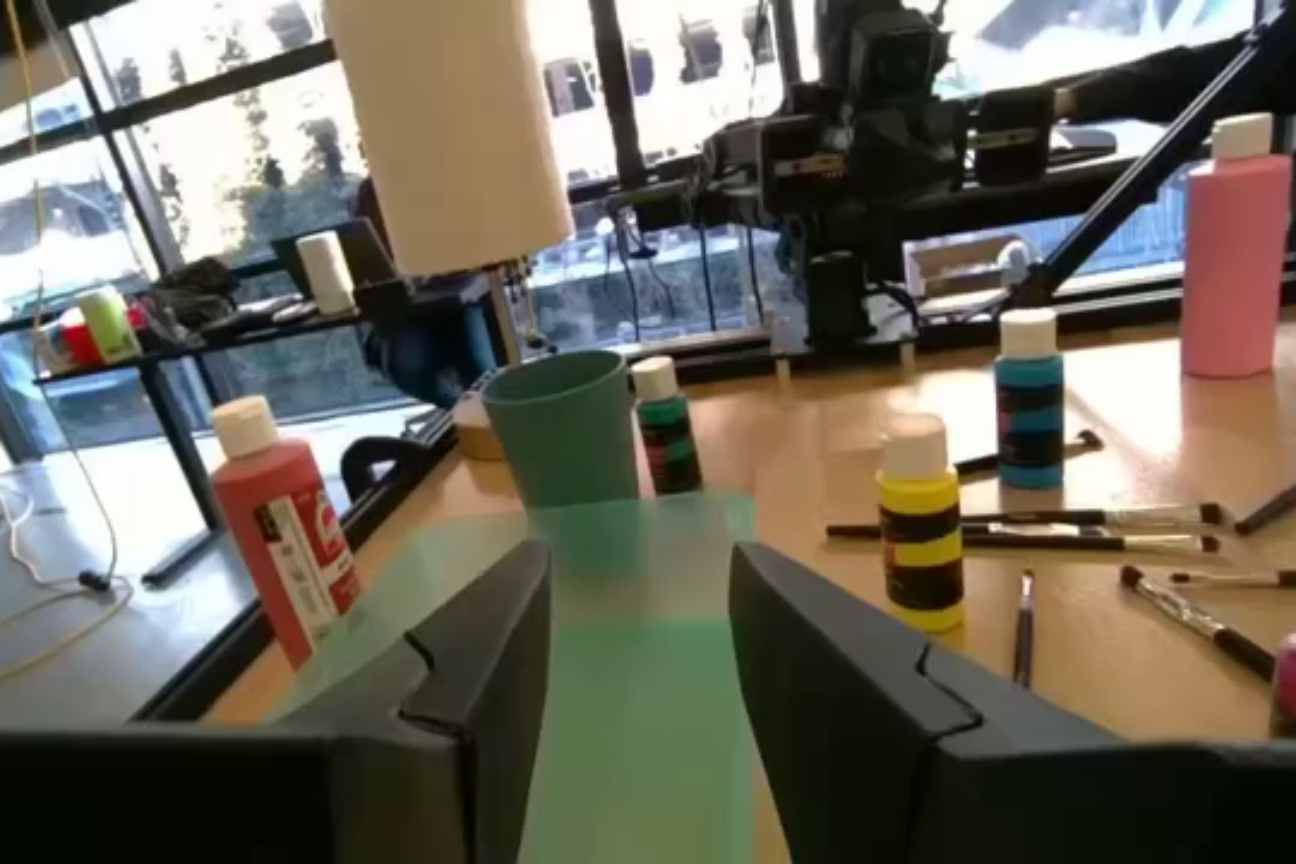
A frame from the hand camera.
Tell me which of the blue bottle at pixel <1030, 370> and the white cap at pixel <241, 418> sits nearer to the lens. the white cap
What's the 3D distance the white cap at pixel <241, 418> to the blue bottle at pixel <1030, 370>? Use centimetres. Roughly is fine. 41 centimetres
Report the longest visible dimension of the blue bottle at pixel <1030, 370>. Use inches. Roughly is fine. 4 inches
